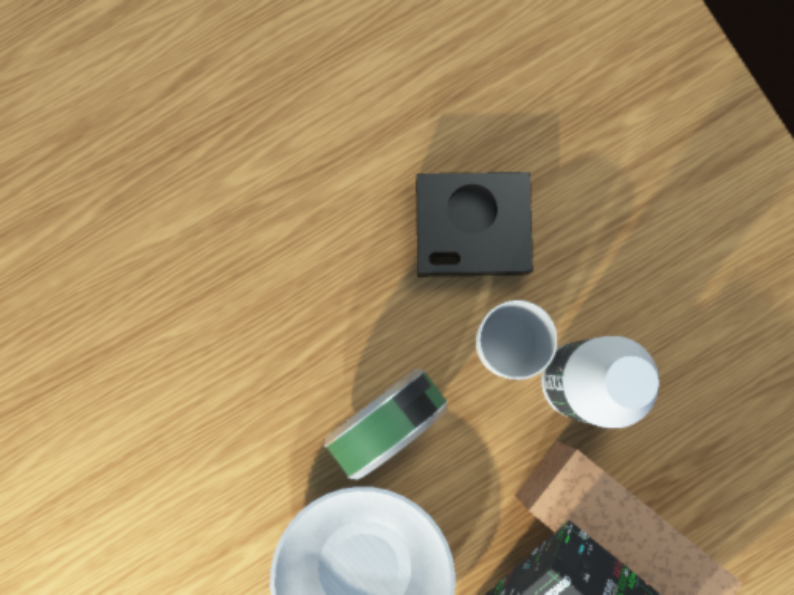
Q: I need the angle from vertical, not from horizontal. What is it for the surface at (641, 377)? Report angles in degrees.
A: About 90°.
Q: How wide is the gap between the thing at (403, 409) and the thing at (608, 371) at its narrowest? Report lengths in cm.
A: About 7.2 cm.
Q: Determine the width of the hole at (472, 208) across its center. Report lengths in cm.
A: About 3.6 cm.
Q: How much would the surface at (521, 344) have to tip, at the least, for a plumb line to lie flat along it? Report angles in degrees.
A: About 90°.
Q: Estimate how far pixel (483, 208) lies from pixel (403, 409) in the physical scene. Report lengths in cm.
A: About 17.1 cm.
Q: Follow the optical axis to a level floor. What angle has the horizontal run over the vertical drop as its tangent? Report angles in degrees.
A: About 5°.
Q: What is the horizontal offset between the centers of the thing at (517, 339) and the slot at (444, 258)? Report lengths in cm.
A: About 7.5 cm.
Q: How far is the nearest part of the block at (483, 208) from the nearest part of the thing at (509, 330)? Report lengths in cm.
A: About 2.5 cm.
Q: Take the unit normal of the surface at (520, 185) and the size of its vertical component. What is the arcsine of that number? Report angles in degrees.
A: About 90°.
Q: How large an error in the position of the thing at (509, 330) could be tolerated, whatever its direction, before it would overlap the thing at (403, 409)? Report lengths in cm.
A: About 3.5 cm.
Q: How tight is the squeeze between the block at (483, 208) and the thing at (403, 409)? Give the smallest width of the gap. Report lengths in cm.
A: About 6.9 cm.
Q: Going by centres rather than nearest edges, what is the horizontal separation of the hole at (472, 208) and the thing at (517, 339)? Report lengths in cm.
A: About 9.8 cm.
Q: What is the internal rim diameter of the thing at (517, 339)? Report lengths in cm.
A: About 5.0 cm.
